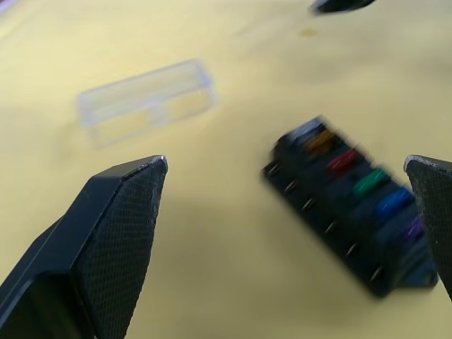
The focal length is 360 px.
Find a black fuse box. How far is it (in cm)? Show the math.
Pixel: (349, 200)
Opposite edges: (288, 133), (431, 286)
Span in the image = √((431 - 288)² + (286 - 133)²) = 209 px
True span ≈ 9.9 cm
Depth = focal length · true span / span in the image = 360 · 9.9 / 209 = 17.1 cm
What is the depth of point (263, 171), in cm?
20.5
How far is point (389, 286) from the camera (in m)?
0.150
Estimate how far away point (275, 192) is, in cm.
19.8
